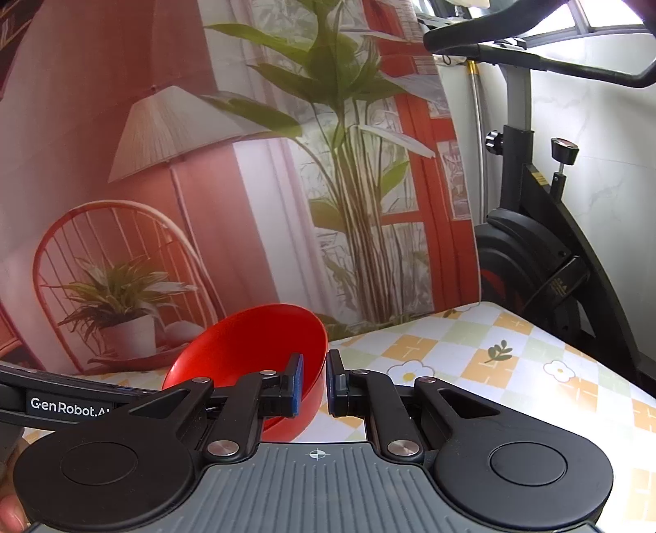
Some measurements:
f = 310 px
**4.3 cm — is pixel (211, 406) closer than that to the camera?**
No.

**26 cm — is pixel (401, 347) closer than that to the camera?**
No.

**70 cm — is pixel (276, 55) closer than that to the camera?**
Yes.

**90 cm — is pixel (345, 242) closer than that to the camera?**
Yes.

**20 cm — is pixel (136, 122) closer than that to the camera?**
No.

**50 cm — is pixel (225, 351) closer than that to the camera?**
Yes.

